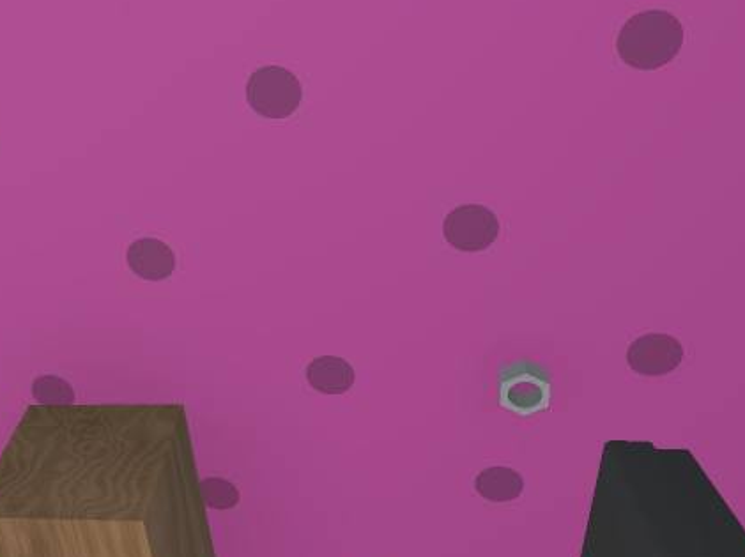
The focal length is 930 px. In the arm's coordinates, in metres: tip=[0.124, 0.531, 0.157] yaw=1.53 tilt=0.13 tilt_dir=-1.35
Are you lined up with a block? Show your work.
Block: at (101, 549)
Where the gripper would land: (324, 228)
Offset right in the image ≈ -0.040 m
Offset up in the image ≈ -0.058 m
Image right, in the arm's axes = (cos(yaw), sin(yaw)) = (cos(1.53), sin(1.53)) = (0.041, 0.999)
Image up, in the arm's axes = (-sin(yaw), cos(yaw)) = (-0.999, 0.041)
Move = offset right × image right + offset up × image up = -0.040 × (0.041, 0.999) + (-0.058) × (-0.999, 0.041) = (0.056, -0.042) m
Target = tip + move = (0.124, 0.531) + (0.056, -0.042) = (0.180, 0.489) m
Distance to move = √(0.056² + (-0.042)²) = 0.070 m
Lined up (within 0.02 m)? 0.070 ≥ 0.02, so no
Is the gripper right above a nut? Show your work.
Nut: at (529, 398)
Where the gripper would land: (324, 228)
Offset right in the image ≈ 0.045 m
Offset up in the image ≈ -0.035 m
Image right, in the arm's axes = (cos(yaw), sin(yaw)) = (cos(1.53), sin(1.53)) = (0.041, 0.999)
Image up, in the arm's axes = (-sin(yaw), cos(yaw)) = (-0.999, 0.041)
Move = offset right × image right + offset up × image up = 0.045 × (0.041, 0.999) + (-0.035) × (-0.999, 0.041) = (0.037, 0.044) m
Target = tip + move = (0.124, 0.531) + (0.037, 0.044) = (0.161, 0.575) m
Distance to move = √(0.037² + 0.044²) = 0.057 m
Lined up (within 0.02 m)? 0.057 ≥ 0.02, so no
